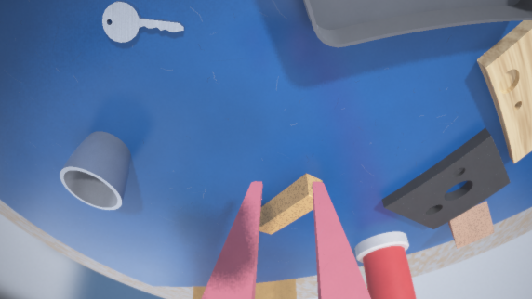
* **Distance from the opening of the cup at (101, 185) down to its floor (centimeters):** 4.1
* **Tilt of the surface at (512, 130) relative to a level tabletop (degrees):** 1
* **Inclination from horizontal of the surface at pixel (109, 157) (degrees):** 82
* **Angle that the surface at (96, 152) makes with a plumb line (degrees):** 8
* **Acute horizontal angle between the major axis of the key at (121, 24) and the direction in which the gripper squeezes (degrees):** 0
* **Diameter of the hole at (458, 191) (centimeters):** 4.2
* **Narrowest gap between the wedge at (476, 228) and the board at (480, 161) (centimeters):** 1.6
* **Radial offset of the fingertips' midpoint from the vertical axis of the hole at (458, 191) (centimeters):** 23.5
